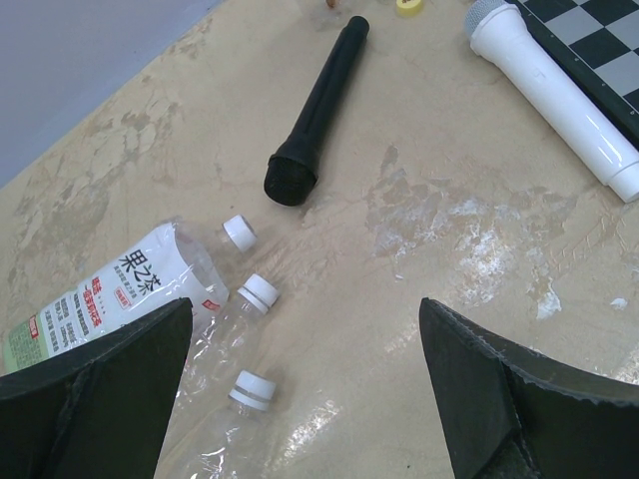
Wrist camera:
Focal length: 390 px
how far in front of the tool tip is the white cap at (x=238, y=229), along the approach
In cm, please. Close to 14.9 centimeters.
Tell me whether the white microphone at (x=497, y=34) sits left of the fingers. No.
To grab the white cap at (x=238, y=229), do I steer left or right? The answer is left.
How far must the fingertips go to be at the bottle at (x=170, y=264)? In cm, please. The gap is 19.7 centimeters.
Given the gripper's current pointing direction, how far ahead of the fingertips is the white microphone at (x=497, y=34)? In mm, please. I'd say 299 millimeters.
